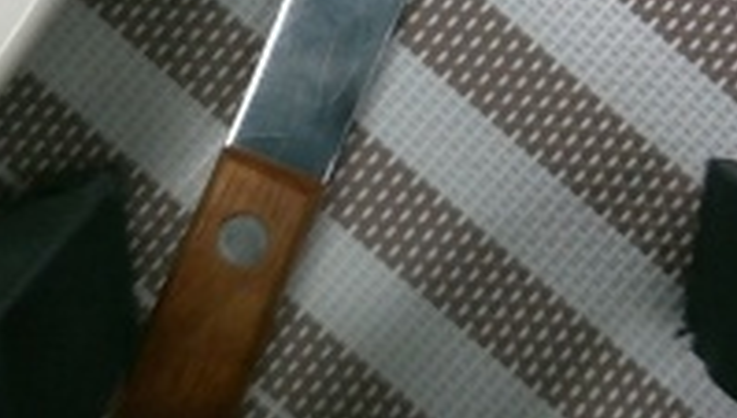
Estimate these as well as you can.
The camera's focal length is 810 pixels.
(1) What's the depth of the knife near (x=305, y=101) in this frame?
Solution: 4.4 inches
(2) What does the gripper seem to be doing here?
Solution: It seems to be moving in to pick up a knife from a striped mat.
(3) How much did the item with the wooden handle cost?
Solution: Can't tell from the photo.
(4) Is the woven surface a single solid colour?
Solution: No, it's striped.
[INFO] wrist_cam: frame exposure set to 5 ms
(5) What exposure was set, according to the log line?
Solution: The exposure was set to 5 ms.
